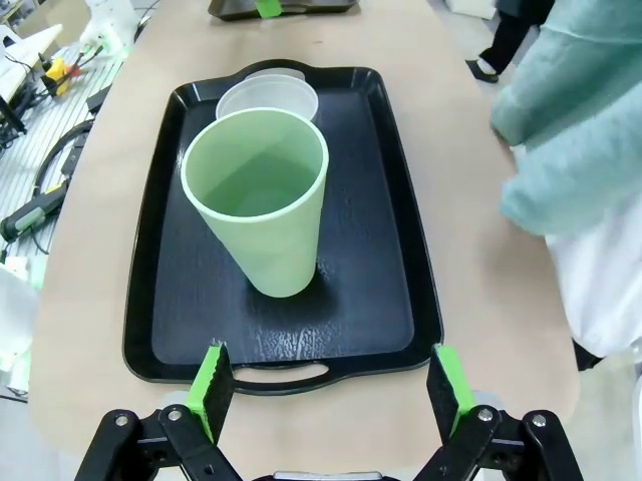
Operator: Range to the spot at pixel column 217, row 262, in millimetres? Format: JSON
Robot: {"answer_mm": 354}
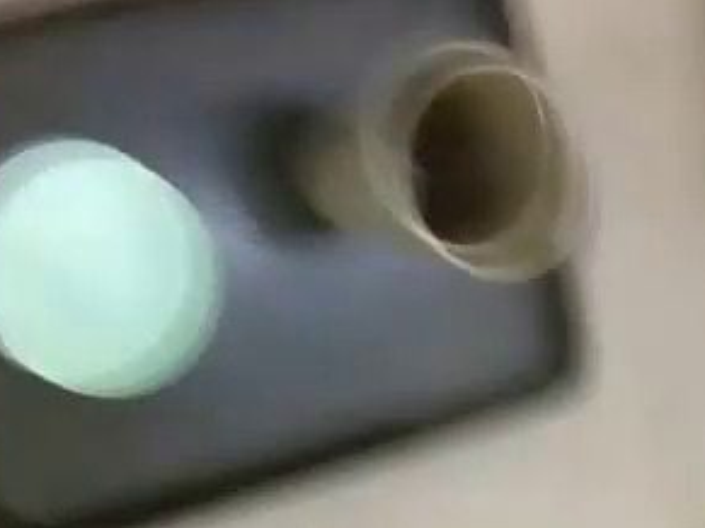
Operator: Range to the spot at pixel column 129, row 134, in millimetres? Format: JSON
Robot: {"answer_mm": 471}
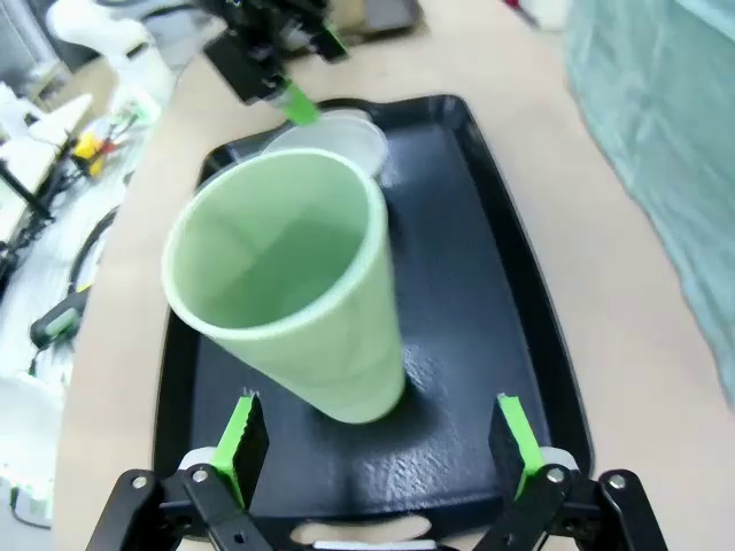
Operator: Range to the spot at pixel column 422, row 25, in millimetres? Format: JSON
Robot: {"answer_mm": 563}
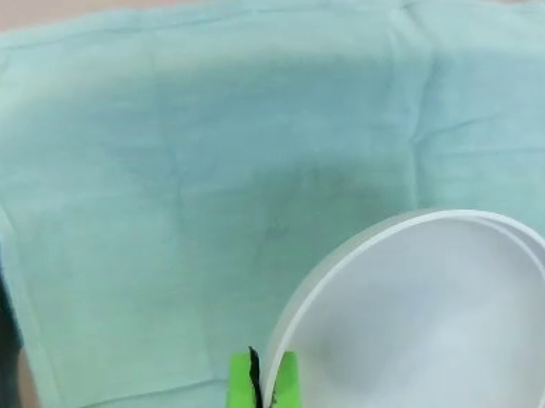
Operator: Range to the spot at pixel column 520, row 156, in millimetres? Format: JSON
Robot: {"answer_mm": 255}
